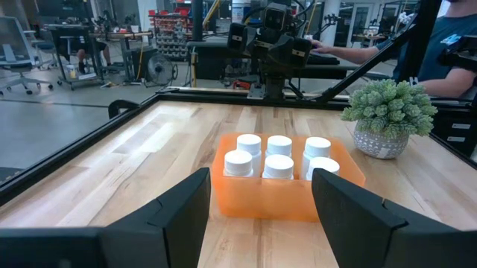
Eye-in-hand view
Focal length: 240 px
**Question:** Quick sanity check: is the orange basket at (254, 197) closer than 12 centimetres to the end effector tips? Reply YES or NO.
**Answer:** NO

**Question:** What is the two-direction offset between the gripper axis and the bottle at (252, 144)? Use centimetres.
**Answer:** Shift 0.5 centimetres right and 7.1 centimetres down.

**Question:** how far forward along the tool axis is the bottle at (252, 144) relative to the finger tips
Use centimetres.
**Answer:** Still 21.8 centimetres.

